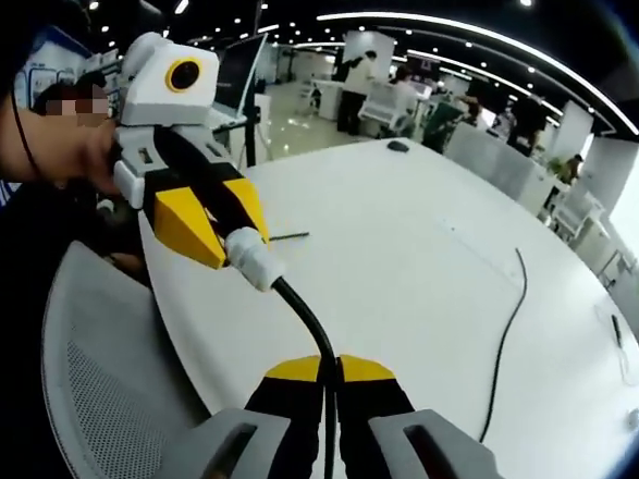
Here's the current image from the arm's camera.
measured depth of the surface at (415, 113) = 2748 mm
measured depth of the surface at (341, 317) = 312 mm
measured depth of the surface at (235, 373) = 234 mm
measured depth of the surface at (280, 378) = 76 mm
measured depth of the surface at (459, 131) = 893 mm
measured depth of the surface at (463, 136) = 887 mm
